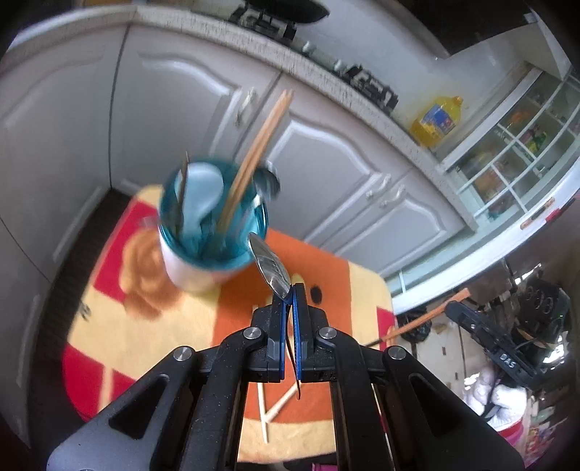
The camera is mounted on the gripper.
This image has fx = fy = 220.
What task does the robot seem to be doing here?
It seems to be handling a kitchen utensil near a container of utensils.
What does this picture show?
It shows a robot gripper over a colourful table in a kitchen, with a container of utensils in front of white cabinets and a second gripper off to the right.
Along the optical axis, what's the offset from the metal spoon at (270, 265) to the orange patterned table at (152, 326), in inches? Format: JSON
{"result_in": 4.7}
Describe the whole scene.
A dark gripper reaches over a table with an orange, red and yellow pattern, where a white container with a teal inside holds several utensils. Behind it are white kitchen cabinets under a speckled countertop, with a yellow bottle on top. Another robot gripper is visible at the right, next to a long, thin wooden-coloured handle.
